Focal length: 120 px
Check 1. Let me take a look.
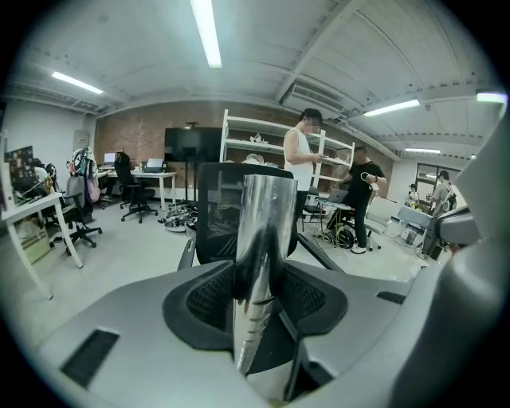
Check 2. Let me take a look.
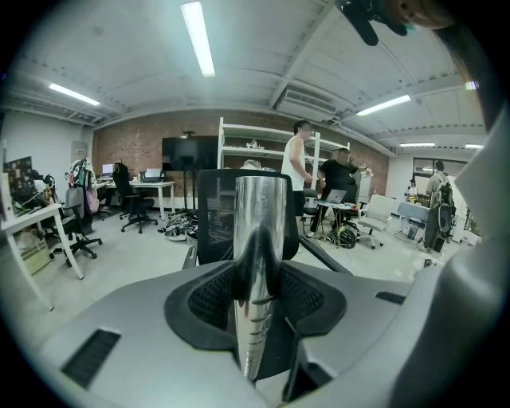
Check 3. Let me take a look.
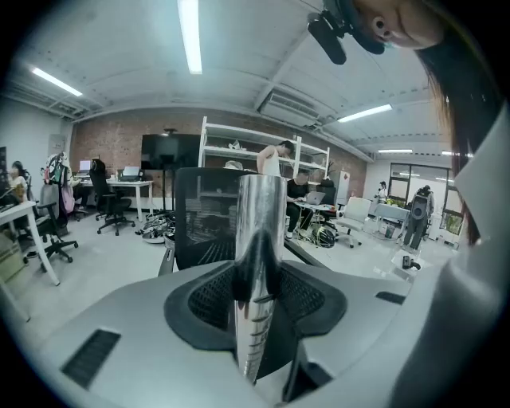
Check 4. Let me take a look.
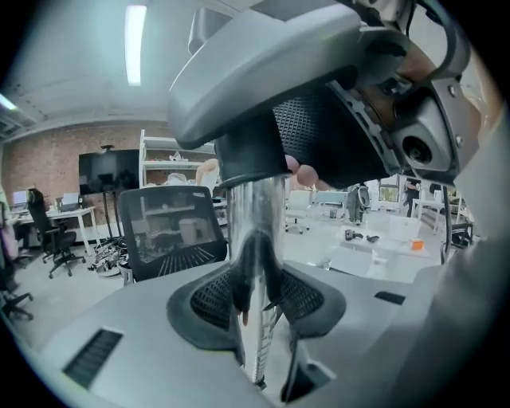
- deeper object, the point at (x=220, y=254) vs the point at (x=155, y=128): the point at (x=155, y=128)
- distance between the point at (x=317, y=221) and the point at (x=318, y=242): 1.48 m
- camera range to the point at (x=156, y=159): 2.22 m
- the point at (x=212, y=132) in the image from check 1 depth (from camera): 2.25 m
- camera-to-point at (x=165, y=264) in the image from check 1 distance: 1.06 m
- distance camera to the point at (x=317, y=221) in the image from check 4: 3.44 m
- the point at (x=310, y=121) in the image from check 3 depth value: 2.74 m
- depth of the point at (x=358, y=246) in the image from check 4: 1.05 m
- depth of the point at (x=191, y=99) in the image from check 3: 2.25 m
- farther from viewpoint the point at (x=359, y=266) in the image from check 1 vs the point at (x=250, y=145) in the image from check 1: the point at (x=250, y=145) in the image from check 1
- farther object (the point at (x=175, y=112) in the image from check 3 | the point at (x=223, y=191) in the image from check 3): the point at (x=175, y=112) in the image from check 3
